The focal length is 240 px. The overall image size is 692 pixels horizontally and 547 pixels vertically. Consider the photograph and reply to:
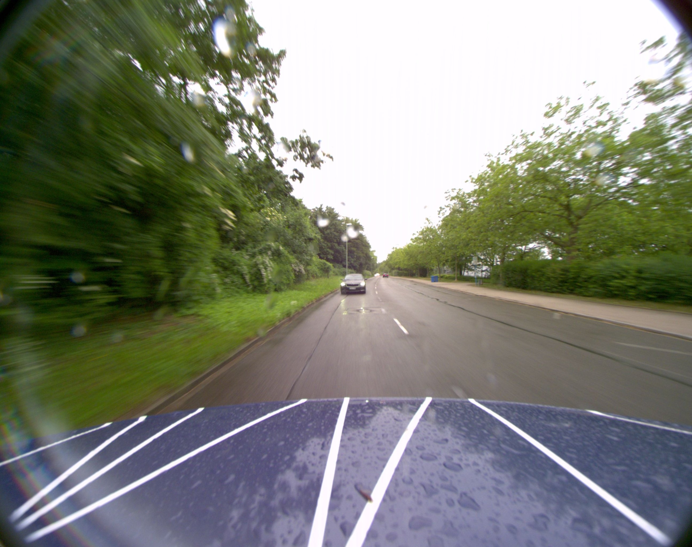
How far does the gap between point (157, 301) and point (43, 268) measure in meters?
2.72

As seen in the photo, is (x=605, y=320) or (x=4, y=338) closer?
(x=4, y=338)

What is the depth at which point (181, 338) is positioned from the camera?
525 centimetres

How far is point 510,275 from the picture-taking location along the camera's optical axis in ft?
73.4

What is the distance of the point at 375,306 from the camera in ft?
39.8

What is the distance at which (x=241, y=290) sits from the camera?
11.2m

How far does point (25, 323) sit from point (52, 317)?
15.0 inches

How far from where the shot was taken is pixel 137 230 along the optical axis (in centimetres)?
503

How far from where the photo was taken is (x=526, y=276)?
2036 centimetres

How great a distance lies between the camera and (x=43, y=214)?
362 cm

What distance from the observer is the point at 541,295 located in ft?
57.2

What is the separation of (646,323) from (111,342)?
1479 cm

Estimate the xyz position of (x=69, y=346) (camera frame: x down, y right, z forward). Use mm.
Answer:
(1179, -4654, 4064)

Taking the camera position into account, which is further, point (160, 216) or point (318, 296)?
point (318, 296)

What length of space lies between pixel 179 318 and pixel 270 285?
6.37 metres

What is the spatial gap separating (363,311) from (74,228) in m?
8.81

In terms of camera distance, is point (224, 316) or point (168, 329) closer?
point (168, 329)

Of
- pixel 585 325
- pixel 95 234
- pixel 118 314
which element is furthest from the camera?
pixel 585 325

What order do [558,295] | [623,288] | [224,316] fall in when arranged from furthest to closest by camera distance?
1. [558,295]
2. [623,288]
3. [224,316]

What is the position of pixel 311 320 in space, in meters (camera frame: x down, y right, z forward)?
(1.59, -1.30, 8.71)

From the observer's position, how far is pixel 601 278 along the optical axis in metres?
13.0

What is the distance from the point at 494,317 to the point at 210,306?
406 inches

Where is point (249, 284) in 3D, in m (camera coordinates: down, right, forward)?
(0.40, -4.77, 11.81)
